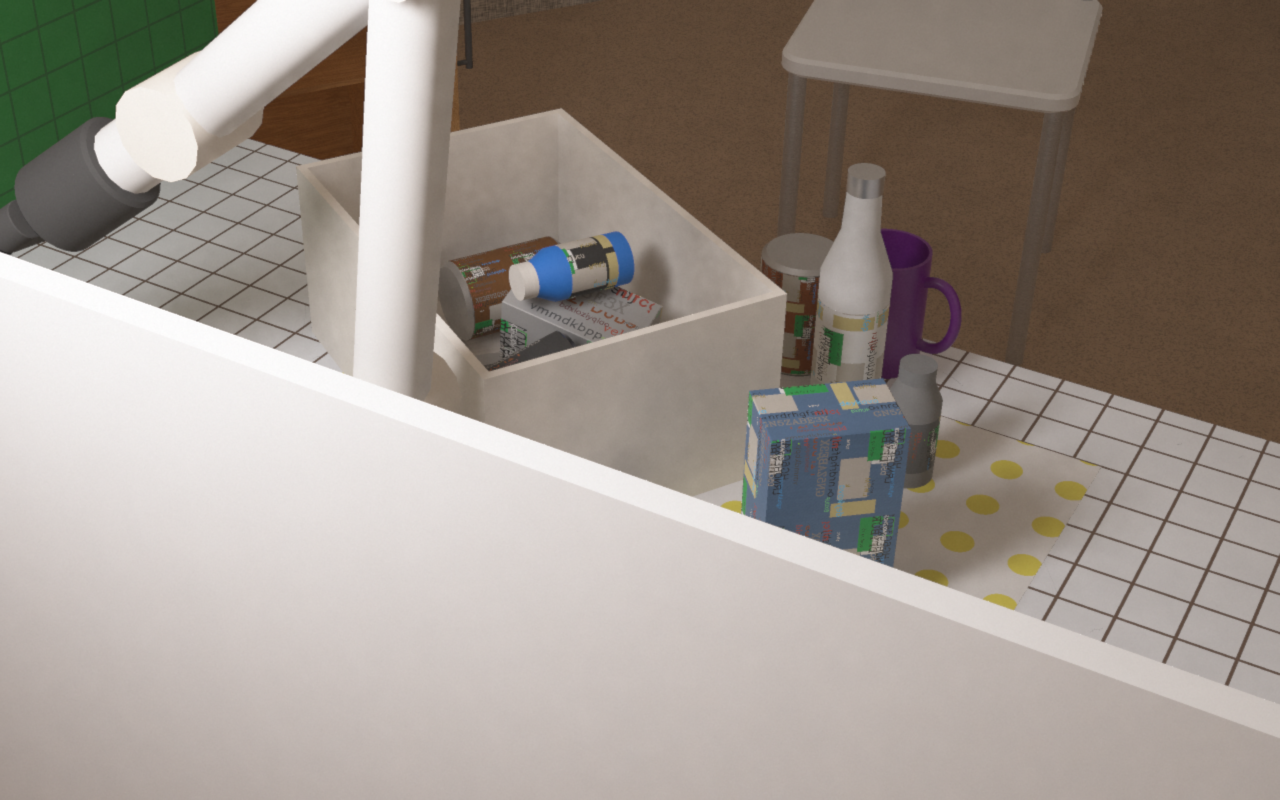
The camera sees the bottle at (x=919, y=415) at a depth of 4.6 feet.
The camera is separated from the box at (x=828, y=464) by 4.1 feet.
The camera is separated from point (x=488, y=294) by 5.2 feet.
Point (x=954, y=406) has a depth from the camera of 5.1 feet.
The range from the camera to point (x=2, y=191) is 5.6 feet.
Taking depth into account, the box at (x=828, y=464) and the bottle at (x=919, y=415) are 0.6 feet apart.
